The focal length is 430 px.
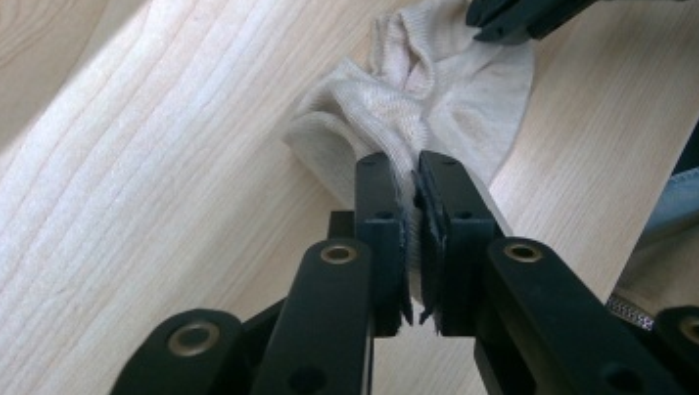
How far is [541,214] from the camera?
0.189 meters

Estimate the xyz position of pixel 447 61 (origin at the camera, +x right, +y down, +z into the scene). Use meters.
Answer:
(0.042, -0.059, 0.181)

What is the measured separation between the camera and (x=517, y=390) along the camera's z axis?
6.8 centimetres

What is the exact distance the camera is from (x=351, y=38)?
7.47 inches

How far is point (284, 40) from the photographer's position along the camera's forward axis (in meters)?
0.186

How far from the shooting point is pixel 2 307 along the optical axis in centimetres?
15.9

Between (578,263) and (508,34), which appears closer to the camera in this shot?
(508,34)

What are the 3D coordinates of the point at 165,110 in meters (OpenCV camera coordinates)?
(-0.074, -0.035, 0.175)

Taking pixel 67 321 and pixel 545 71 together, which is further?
pixel 545 71

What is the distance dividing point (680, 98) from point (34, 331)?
304 millimetres

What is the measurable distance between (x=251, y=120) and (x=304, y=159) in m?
0.029

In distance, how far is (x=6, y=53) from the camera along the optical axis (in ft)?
0.561

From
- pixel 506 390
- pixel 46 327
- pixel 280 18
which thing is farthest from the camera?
pixel 280 18

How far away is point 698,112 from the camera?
20.8cm

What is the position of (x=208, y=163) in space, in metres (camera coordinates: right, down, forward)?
(-0.056, -0.014, 0.174)

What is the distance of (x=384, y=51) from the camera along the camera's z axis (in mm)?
178

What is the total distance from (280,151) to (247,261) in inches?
1.83

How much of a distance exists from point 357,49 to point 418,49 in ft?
0.097

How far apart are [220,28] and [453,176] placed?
0.436ft

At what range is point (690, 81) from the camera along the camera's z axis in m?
0.210

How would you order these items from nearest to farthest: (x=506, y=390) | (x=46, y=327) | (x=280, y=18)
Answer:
(x=506, y=390) → (x=46, y=327) → (x=280, y=18)

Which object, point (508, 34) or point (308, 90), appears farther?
point (308, 90)

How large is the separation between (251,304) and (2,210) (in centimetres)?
9.6
